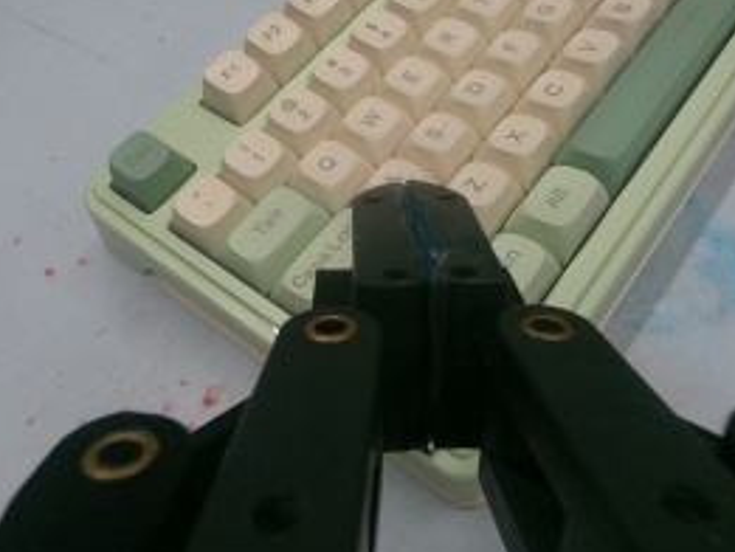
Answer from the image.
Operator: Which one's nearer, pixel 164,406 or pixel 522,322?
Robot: pixel 522,322
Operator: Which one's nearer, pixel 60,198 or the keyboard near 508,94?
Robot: the keyboard near 508,94
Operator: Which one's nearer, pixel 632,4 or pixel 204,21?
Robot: pixel 632,4
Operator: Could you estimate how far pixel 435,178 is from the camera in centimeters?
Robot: 15.9 cm
